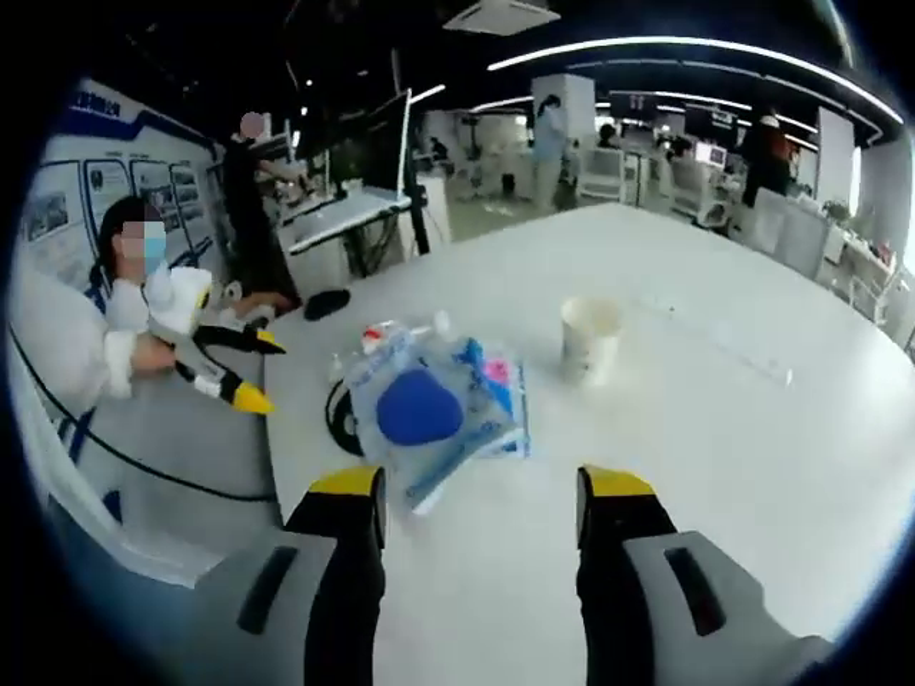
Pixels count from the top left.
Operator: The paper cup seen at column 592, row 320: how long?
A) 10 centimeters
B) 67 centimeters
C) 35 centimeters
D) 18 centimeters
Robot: A)
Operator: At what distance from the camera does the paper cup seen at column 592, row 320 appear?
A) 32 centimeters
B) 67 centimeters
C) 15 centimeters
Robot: A)
